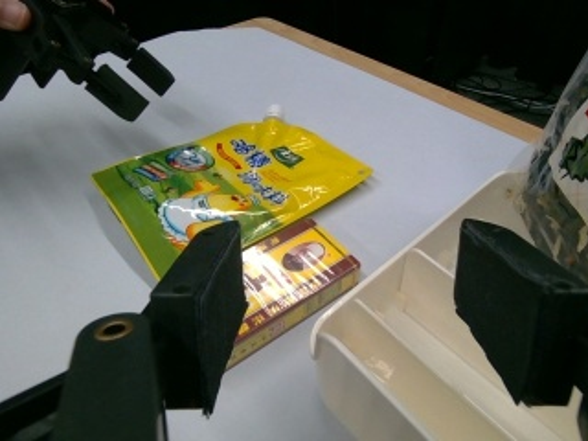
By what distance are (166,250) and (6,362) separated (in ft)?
0.37

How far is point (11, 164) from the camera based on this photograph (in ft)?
1.30

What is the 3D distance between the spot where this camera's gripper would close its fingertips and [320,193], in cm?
23.0

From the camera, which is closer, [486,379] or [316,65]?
[486,379]

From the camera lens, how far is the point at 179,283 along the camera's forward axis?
0.238ft

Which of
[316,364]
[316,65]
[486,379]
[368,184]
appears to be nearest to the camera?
[316,364]

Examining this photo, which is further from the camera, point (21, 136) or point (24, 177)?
point (21, 136)

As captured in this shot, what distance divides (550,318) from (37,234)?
36.1 cm

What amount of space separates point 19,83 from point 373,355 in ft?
1.79

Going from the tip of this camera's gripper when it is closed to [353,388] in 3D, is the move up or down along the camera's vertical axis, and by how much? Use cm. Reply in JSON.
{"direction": "down", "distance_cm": 6.3}

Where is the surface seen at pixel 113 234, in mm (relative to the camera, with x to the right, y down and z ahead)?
(-144, 11, 326)

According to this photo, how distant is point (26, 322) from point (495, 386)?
296 mm

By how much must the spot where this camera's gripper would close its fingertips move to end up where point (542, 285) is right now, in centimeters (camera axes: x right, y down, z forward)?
(2.8, 0.5, -4.5)

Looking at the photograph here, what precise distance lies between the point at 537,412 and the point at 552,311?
183 millimetres

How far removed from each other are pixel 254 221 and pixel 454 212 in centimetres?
14.7

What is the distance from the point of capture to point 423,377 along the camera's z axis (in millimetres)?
183

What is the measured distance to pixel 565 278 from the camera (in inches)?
2.72

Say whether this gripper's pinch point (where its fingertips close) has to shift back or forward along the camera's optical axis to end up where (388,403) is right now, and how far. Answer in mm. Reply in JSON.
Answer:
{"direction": "forward", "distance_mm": 31}

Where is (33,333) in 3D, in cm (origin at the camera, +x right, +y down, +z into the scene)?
(-16.7, 7.3, 26.5)

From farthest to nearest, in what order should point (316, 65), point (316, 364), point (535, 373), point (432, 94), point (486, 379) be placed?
1. point (316, 65)
2. point (432, 94)
3. point (486, 379)
4. point (316, 364)
5. point (535, 373)

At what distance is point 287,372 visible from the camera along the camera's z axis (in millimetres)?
241

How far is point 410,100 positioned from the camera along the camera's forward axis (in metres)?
0.47

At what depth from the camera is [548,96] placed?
1.82 metres

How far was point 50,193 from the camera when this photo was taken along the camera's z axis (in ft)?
1.20

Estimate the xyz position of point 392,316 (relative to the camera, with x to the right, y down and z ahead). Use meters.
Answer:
(0.063, 0.062, 0.253)

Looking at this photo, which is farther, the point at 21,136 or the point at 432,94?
the point at 432,94

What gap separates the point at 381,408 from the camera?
0.15m
